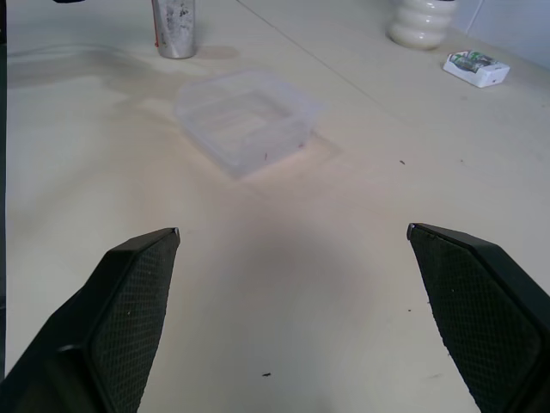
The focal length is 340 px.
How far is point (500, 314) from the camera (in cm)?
6.4
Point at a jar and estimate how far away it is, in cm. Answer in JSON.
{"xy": [421, 21], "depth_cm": 56.1}
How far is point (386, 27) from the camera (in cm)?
65.2
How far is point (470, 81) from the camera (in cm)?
50.7
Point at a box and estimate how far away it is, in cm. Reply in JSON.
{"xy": [473, 66], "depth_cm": 50.6}
